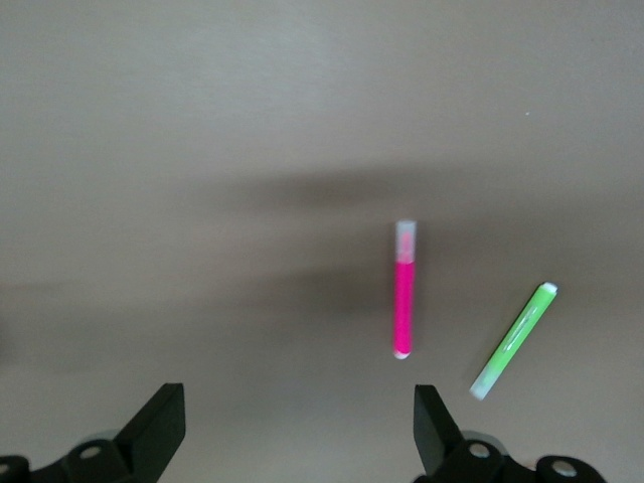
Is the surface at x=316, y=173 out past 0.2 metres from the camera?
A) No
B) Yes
B) Yes
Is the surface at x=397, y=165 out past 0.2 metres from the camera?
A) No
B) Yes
B) Yes
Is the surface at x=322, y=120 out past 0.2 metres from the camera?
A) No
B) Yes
B) Yes
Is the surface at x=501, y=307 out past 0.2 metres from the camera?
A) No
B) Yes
B) Yes
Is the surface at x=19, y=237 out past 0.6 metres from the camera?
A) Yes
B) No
B) No
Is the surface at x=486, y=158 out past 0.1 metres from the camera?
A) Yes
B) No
A) Yes
